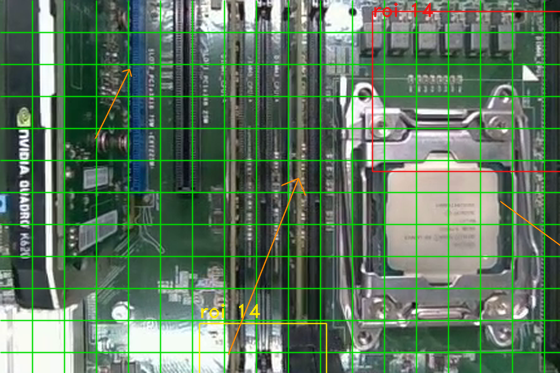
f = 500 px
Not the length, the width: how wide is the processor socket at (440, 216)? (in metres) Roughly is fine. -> 0.04m
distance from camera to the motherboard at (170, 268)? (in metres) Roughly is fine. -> 0.19m
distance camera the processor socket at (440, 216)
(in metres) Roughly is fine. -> 0.19m
